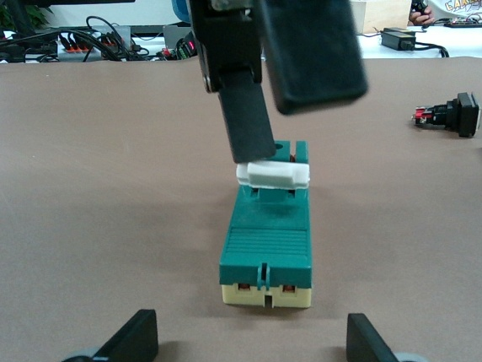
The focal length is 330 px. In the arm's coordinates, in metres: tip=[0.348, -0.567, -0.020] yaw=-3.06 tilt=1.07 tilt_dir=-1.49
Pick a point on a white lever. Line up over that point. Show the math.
White lever: pixel (274, 174)
Going straight down, the gripper lands at: (251, 329)
Offset right in the image ≈ 0.013 m
Offset up in the image ≈ 0.048 m
Image right, in the arm's axes = (cos(yaw), sin(yaw)) = (cos(-3.06), sin(-3.06)) = (-0.997, -0.082)
Image up, in the arm's axes = (-sin(yaw), cos(yaw)) = (0.082, -0.997)
Move = offset right · image right + offset up · image up = 0.013 · (-0.997, -0.082) + 0.048 · (0.082, -0.997) = (-0.009, -0.049) m
Goal = tip + move = (0.348, -0.567) + (-0.009, -0.049) = (0.339, -0.616) m
Distance to move = √((-0.009)² + (-0.049)²) = 0.050 m
Already lined up (within 0.02 m)? 0.050 ≥ 0.02, so no
